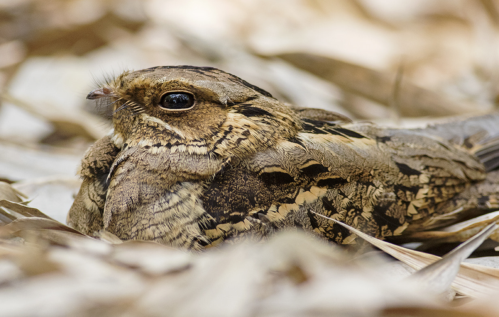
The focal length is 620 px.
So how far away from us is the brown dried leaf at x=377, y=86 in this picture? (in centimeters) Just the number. 28.6
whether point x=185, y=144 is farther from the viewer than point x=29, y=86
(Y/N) N
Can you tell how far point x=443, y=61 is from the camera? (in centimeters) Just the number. 37.5
